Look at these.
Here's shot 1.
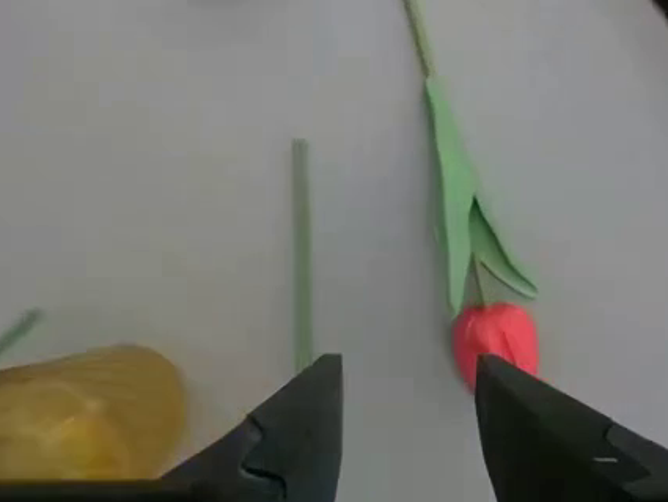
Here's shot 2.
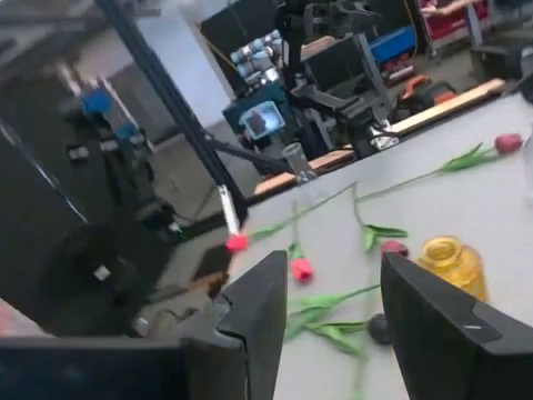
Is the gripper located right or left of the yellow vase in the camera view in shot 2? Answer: left
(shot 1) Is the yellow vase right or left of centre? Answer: left
